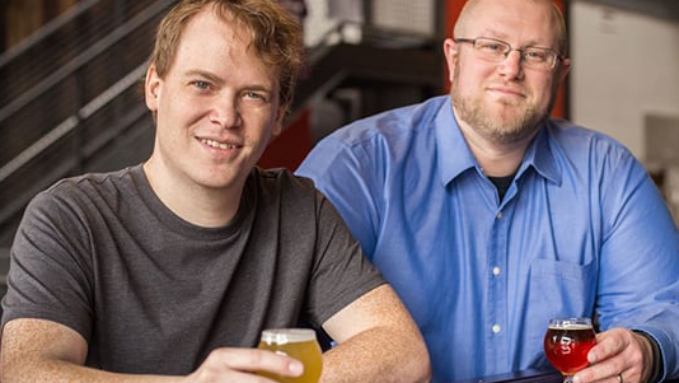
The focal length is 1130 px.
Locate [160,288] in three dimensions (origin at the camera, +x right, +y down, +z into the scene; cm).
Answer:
(-29, 16, 184)

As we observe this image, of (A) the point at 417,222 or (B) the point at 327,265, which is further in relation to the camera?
(A) the point at 417,222

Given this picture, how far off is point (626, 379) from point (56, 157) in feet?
21.0

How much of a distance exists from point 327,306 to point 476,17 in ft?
2.49

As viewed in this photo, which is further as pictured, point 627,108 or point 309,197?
point 627,108

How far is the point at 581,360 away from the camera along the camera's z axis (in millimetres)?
1796

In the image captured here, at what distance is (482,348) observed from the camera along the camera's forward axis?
238 cm

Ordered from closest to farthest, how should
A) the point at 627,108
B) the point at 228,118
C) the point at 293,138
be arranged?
the point at 228,118
the point at 293,138
the point at 627,108

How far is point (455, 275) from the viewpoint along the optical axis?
238 cm

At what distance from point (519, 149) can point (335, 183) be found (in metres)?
0.43

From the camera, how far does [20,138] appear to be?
25.6 ft

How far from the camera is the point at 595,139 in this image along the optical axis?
8.24 feet

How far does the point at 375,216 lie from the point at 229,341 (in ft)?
1.87

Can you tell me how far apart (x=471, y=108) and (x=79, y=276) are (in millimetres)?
986

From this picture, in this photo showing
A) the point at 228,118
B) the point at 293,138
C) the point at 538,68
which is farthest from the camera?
the point at 293,138

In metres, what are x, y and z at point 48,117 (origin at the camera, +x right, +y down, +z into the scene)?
(-2.03, -0.51, 8.00)

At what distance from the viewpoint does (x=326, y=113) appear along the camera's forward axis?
8.01 m

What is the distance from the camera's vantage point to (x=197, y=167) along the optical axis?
1.81 meters

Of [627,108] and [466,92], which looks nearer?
[466,92]

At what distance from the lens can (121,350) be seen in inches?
71.8

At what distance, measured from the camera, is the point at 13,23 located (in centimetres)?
826

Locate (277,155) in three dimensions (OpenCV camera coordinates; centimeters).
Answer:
(-40, -23, 740)

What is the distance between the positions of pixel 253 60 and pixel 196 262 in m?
0.34
